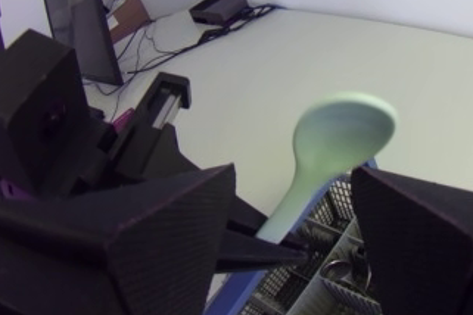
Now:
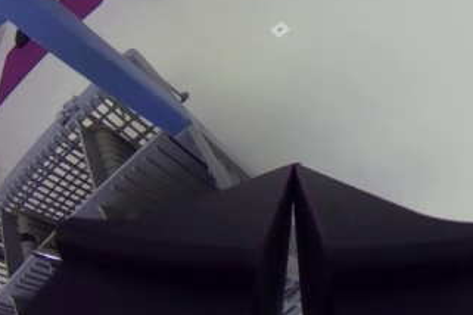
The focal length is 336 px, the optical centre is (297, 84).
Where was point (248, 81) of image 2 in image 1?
hidden
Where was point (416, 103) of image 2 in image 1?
[438, 167]
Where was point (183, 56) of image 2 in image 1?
[282, 173]
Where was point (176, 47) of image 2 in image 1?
[271, 168]
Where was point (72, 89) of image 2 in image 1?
hidden
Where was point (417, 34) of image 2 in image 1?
[426, 134]
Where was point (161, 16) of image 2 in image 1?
[242, 149]
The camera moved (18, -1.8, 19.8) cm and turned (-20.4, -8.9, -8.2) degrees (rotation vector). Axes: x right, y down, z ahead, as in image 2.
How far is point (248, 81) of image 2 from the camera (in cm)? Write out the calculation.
Same point in image 1: hidden, so can't triangulate
Depth by eye ≈ 30.3 cm
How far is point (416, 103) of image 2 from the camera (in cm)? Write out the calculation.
Same point in image 1: (438, 167)
Lens distortion: too large to triangulate
Depth by eye ≈ 23.8 cm
